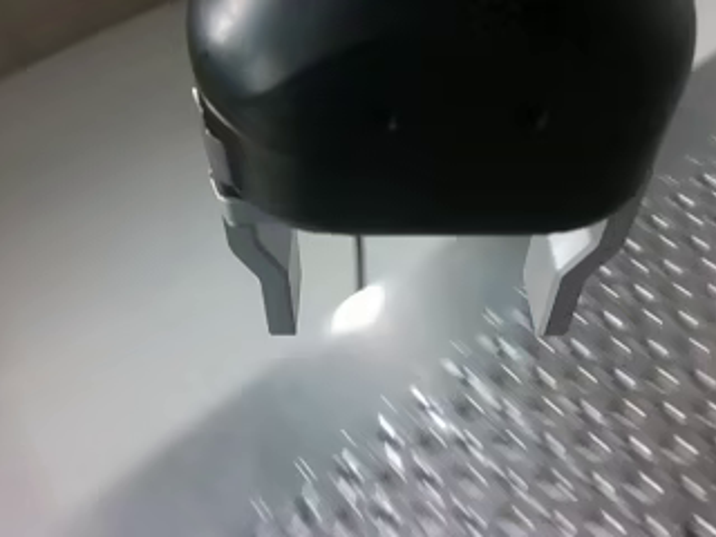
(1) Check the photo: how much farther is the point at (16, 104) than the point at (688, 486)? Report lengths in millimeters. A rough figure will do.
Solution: 275 millimeters.
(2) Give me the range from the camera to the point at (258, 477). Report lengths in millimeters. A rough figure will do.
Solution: 252 millimeters.
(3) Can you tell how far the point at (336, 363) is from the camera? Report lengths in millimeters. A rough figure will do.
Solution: 283 millimeters.
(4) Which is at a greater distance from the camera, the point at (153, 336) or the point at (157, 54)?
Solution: The point at (157, 54).
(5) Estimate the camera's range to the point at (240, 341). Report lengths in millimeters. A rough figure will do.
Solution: 301 millimeters.
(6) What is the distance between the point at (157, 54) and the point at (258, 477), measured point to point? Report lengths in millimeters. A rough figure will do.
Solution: 374 millimeters.
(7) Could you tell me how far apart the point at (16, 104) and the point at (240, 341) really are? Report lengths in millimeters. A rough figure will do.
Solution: 315 millimeters.
